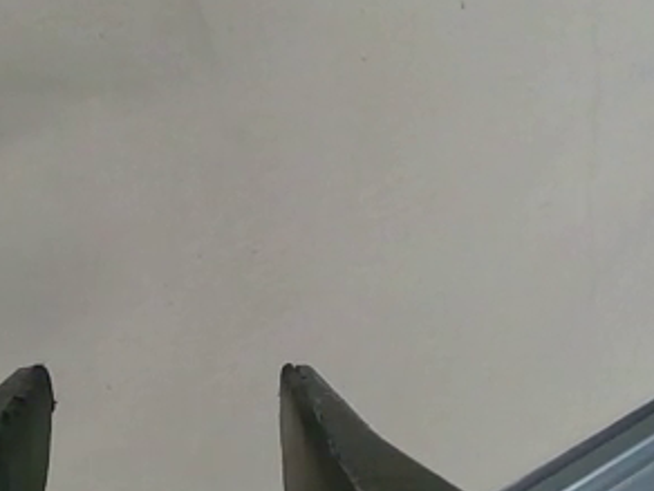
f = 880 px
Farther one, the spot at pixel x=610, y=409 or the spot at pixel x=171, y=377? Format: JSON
{"estimate": "spot at pixel x=610, y=409"}
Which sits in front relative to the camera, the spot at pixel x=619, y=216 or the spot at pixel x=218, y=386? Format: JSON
{"estimate": "spot at pixel x=218, y=386"}
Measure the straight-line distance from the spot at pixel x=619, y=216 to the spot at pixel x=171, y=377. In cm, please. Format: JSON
{"estimate_cm": 17.7}
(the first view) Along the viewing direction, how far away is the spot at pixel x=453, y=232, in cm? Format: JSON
{"estimate_cm": 29.4}
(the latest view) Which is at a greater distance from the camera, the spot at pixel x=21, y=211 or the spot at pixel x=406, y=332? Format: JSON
{"estimate": "spot at pixel x=406, y=332"}
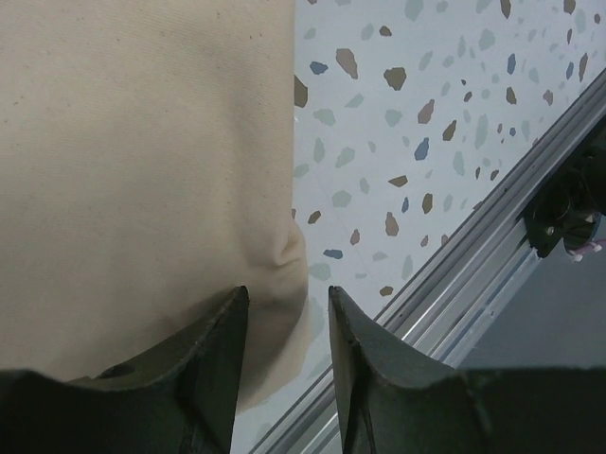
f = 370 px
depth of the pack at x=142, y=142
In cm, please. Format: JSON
{"estimate_cm": 15.0}
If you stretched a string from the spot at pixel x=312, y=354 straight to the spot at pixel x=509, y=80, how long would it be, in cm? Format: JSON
{"estimate_cm": 27.6}
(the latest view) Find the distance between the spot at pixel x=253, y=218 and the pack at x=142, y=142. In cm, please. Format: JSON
{"estimate_cm": 5.5}
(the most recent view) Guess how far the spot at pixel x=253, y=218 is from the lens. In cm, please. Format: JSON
{"estimate_cm": 16.4}
